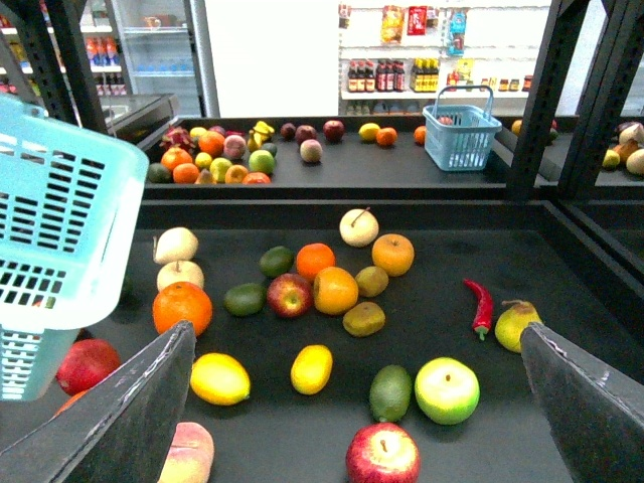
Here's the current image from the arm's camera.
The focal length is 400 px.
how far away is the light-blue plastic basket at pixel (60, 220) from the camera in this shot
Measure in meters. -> The camera is 0.536 meters from the light-blue plastic basket at pixel (60, 220).
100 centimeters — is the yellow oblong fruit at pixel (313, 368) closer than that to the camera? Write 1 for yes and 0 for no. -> 1
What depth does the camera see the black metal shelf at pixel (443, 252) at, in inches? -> Looks like 35.3 inches.
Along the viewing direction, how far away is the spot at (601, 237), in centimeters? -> 81.6 centimeters from the camera.
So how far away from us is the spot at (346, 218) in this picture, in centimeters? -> I'd estimate 92.7 centimeters.
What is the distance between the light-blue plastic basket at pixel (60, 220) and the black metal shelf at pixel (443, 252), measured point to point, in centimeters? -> 72.2 centimeters
